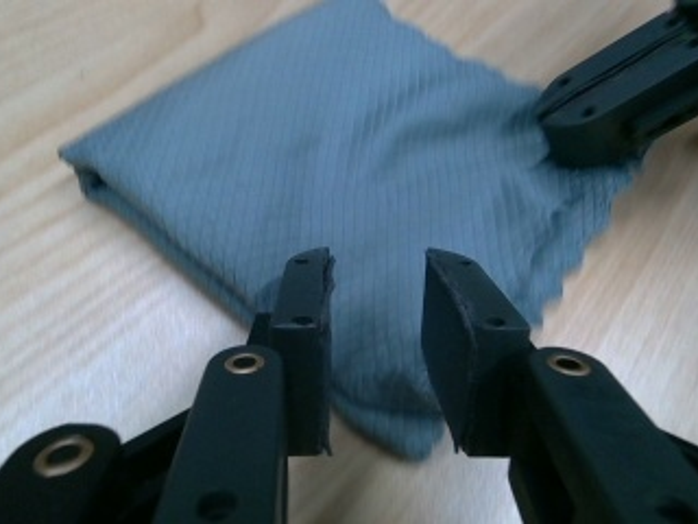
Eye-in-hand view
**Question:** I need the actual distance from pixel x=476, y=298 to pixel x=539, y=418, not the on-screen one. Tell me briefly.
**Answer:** About 0.9 inches apart.

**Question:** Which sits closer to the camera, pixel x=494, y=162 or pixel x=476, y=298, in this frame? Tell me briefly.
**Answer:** Pixel x=476, y=298, it seems.

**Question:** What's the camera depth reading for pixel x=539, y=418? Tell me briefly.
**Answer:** Roughly 2.4 inches.

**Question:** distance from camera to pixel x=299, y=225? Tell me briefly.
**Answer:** 4.4 inches from the camera.

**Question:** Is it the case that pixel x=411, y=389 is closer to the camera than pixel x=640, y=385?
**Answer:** Yes

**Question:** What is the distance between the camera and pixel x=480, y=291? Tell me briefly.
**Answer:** Approximately 3.2 inches.

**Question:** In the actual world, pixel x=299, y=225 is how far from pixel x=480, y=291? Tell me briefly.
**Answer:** About 1.9 inches.

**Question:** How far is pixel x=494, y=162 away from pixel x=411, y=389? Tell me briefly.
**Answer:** It comes to 3.0 inches.

